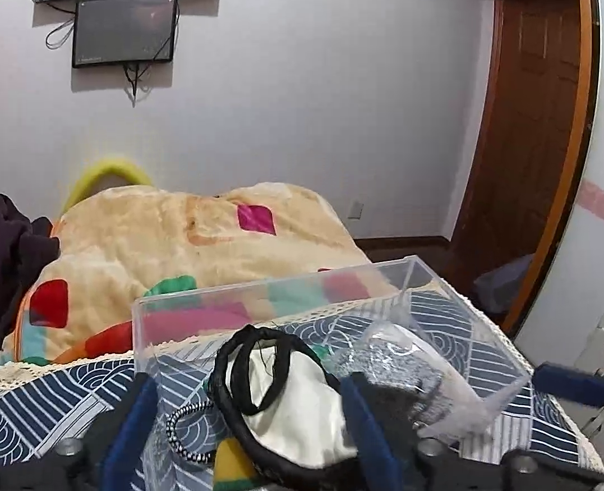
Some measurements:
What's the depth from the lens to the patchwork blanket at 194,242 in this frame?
0.65 metres

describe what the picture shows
A clear open bin holding a black-trimmed cream item, a beaded loop and a clear plastic bag sits on a blue and white patterned cloth, with a colourful blanket, a wall-mounted screen and a brown door behind it.

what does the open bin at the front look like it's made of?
It looks like clear plastic.

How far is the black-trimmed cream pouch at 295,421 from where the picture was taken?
0.14 metres

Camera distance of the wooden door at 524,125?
1.70 metres

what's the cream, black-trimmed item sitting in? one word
Box

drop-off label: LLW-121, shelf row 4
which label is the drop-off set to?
LLW-121

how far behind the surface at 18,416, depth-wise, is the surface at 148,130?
1.10 metres

